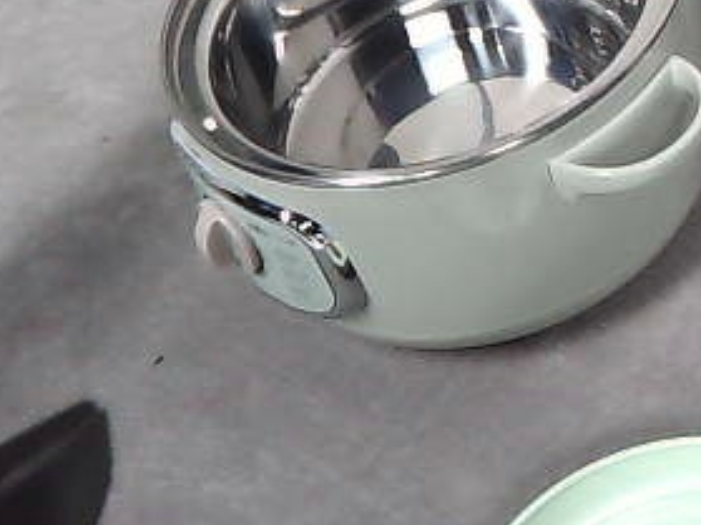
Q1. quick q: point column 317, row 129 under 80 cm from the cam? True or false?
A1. True.

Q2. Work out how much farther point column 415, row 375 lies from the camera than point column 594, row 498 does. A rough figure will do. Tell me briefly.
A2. by 9 cm

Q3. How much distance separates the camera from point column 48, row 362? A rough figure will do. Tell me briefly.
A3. Roughly 62 cm.

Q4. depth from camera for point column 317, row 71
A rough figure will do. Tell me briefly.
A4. Somewhere near 59 cm.

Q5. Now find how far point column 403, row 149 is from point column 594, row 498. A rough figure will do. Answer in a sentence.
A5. It's about 23 cm.

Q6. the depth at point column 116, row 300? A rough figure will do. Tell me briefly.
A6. Around 63 cm.

